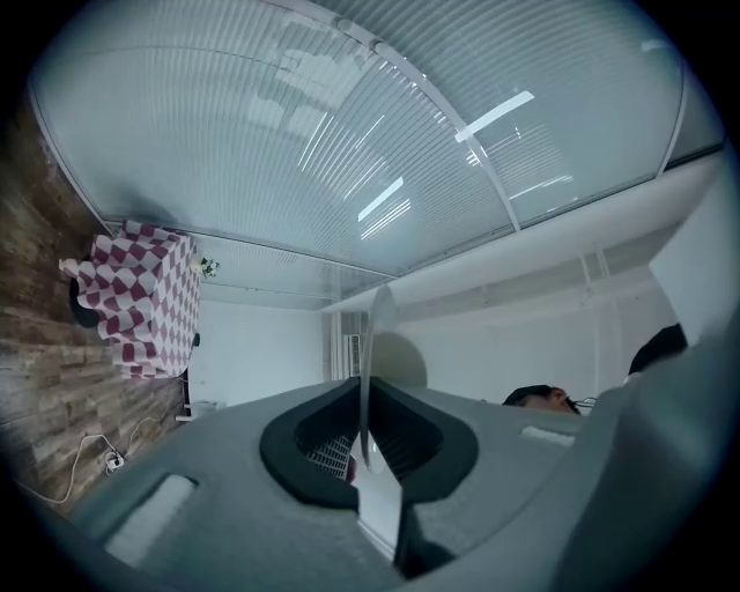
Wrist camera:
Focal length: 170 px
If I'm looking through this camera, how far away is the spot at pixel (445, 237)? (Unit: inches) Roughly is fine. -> 43
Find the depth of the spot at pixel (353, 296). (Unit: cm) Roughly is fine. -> 239
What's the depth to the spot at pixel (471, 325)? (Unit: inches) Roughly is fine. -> 83
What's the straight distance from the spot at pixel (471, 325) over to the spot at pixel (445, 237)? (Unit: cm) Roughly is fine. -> 153
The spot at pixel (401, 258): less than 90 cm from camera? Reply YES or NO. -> NO
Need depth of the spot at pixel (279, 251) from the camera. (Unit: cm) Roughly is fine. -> 109
